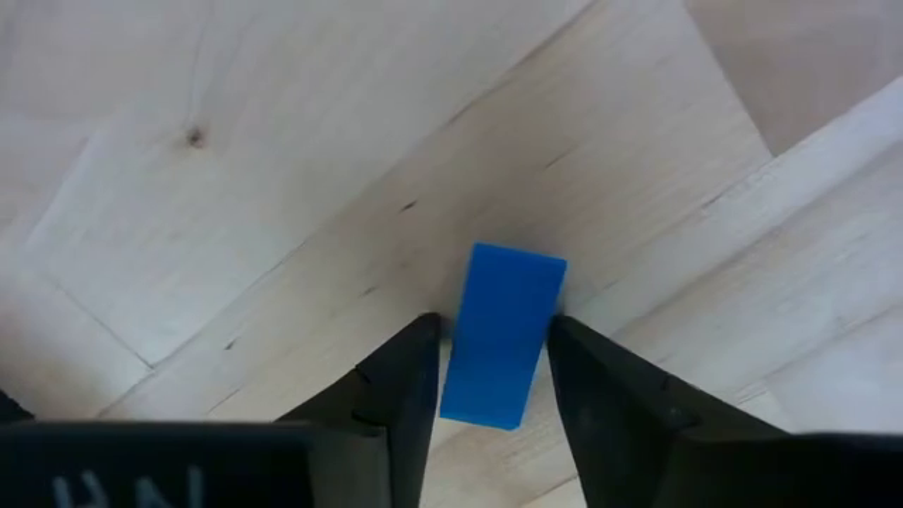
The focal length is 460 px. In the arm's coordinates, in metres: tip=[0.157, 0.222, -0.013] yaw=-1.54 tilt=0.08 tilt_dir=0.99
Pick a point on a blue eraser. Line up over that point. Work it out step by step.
Blue eraser: at (504, 336)
Spot straight below the gripper: (497, 338)
Gap right in the picture ~ 0.001 m
Gap up in the picture ~ 0.006 m
Picture right, in the arm's axes = (cos(yaw), sin(yaw)) = (cos(-1.54), sin(-1.54)) = (0.031, -1.000)
Picture up, in the arm's axes = (-sin(yaw), cos(yaw)) = (1.000, 0.031)
Move = gap right * picture right + gap up * picture up = 0.001 * (0.031, -1.000) + 0.006 * (1.000, 0.031) = (0.006, -0.001) m
New position = tip + move = (0.157, 0.222) + (0.006, -0.001) = (0.163, 0.221) m
Distance to move = sqrt(0.006**2 + (-0.001)**2) = 0.006 m
Already lined up (within 0.02 m)? 0.006 < 0.02, so yes
